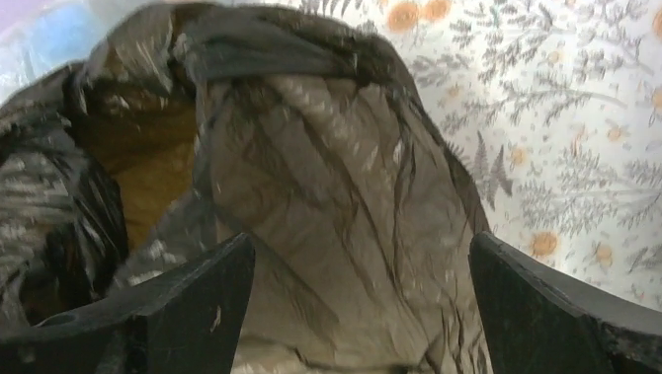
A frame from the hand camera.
**Question:** The surface at 555,108: less than 20cm from camera?
A) Yes
B) No
**Answer:** B) No

**Question:** Please tell me whether the surface at 611,243 or the surface at 32,268 is farther from the camera.
A) the surface at 611,243
B) the surface at 32,268
**Answer:** A) the surface at 611,243

**Question:** If you measured straight from the surface at 290,23 to the surface at 65,21 with a ruler, what would you get?
A) 24.3cm
B) 35.0cm
**Answer:** B) 35.0cm

**Question:** What's the distance to the surface at 79,192 from the camera position?
A) 12.5cm
B) 17.9cm
C) 25.7cm
D) 36.9cm
**Answer:** C) 25.7cm

**Question:** What depth does the camera see the surface at 298,108 at?
A) 48.2cm
B) 171.4cm
C) 90.9cm
D) 25.6cm
**Answer:** D) 25.6cm

**Question:** is the surface at 65,21 closer than 20cm to the camera
A) Yes
B) No
**Answer:** B) No

